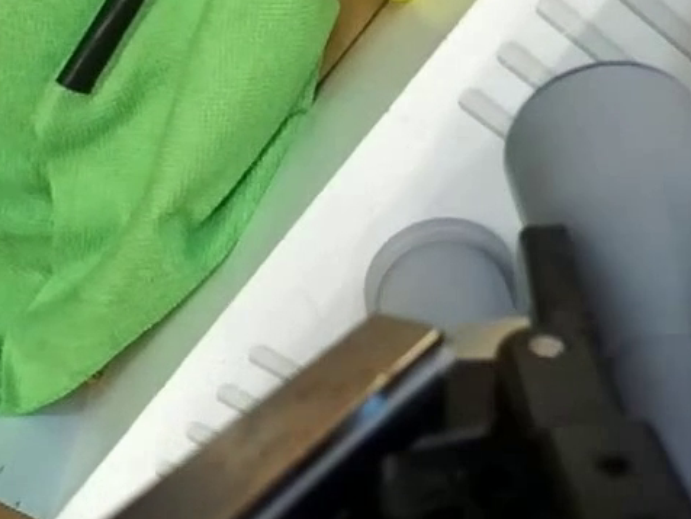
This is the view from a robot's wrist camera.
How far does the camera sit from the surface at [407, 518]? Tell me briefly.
Approximately 4.7 inches.
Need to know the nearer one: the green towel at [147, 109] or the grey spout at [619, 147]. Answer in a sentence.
It looks like the grey spout is nearer.
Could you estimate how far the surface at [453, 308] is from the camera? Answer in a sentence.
I'd say 11.9 inches.
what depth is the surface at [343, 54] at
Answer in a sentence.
It's roughly 16.1 inches from the lens.
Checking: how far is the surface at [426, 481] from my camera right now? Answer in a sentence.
It's about 4.6 inches away.
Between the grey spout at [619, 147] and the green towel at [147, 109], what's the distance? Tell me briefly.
approx 9.6 inches
